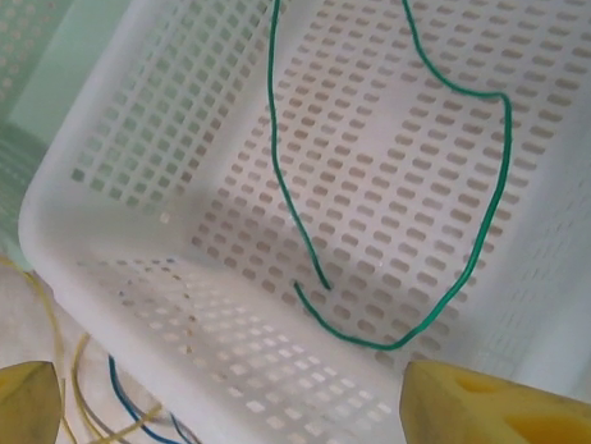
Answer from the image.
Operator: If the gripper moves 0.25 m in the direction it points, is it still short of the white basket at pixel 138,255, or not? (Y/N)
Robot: N
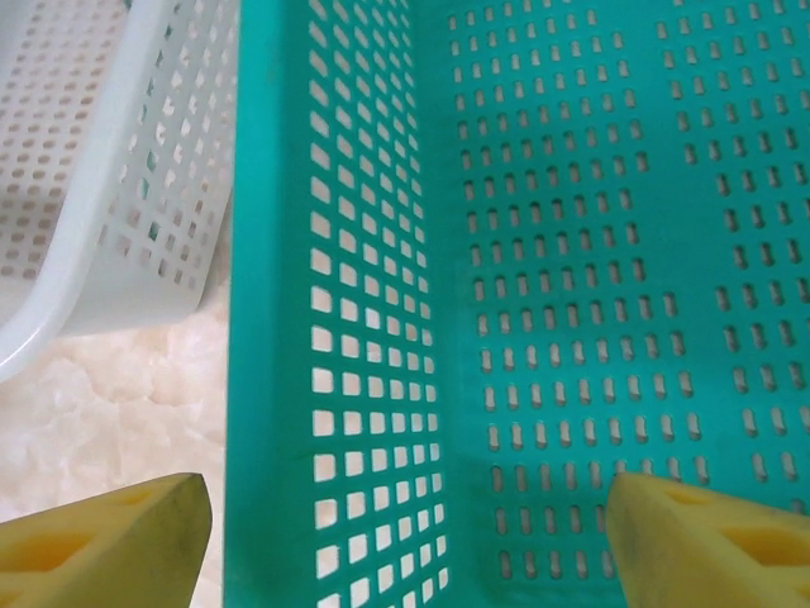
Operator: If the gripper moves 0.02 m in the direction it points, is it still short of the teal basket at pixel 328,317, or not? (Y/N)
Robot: Y
